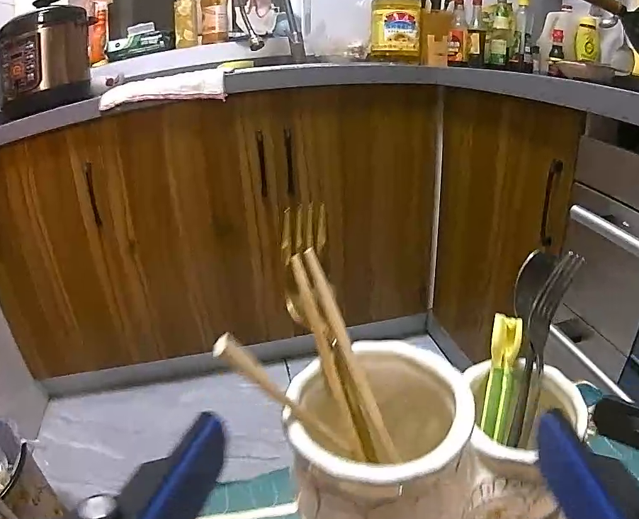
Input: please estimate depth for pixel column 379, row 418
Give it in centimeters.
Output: 20.3cm.
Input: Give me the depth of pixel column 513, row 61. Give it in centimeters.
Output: 111.5cm.
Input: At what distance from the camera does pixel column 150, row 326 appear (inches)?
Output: 42.2in.
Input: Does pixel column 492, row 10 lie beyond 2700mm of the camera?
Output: Nope.
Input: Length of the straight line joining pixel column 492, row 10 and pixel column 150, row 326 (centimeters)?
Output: 135.1cm.
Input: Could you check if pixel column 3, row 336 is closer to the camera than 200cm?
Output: Yep.
